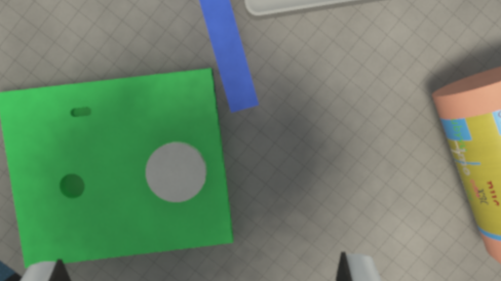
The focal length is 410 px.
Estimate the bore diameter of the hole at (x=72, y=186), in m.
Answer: 0.017 meters
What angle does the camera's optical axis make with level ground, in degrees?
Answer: 84°
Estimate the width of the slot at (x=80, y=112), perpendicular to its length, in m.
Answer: 0.006 meters
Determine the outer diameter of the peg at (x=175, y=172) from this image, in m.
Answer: 0.039 meters
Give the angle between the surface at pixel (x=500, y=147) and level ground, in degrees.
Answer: 35°
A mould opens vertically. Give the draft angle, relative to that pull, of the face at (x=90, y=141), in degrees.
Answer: 90°
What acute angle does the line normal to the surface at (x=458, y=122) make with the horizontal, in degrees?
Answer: 20°
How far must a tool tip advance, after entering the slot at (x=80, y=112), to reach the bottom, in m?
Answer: 0.005 meters
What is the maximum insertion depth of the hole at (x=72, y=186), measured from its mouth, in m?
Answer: 0.009 meters
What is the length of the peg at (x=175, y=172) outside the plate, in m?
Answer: 0.007 meters
